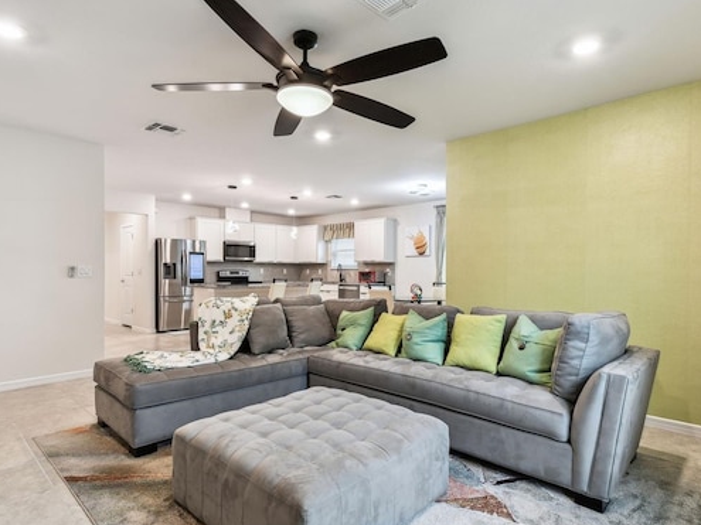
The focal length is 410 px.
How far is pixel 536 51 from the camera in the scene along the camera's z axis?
2684 mm

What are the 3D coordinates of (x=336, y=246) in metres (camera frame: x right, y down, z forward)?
(-0.33, -0.36, 9.62)

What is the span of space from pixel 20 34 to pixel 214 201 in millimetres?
5773

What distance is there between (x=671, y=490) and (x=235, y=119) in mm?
4169

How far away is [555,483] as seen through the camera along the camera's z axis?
216cm

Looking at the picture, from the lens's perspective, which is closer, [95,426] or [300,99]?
[300,99]

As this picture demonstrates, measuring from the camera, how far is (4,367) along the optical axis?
13.5ft

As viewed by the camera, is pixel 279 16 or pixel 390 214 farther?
pixel 390 214

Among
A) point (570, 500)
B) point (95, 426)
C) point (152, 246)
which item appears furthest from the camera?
point (152, 246)

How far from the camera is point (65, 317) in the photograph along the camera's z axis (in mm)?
4503

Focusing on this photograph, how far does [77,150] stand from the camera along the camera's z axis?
15.0 ft

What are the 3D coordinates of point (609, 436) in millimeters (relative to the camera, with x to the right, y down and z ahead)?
(1271, 854, 2002)

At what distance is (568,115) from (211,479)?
3.93 m

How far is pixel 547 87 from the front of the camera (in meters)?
3.19

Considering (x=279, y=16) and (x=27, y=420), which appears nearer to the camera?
(x=279, y=16)

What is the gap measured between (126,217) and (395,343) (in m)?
7.17

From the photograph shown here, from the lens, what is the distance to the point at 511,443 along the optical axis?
2304mm

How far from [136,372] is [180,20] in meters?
2.22

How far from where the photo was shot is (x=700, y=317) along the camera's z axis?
3062mm

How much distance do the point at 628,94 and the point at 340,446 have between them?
3.49m

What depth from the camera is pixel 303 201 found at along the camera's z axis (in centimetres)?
821

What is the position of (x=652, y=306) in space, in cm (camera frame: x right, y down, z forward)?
(241, 35, 327)

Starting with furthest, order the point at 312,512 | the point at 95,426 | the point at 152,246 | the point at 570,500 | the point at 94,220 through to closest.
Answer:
the point at 152,246, the point at 94,220, the point at 95,426, the point at 570,500, the point at 312,512
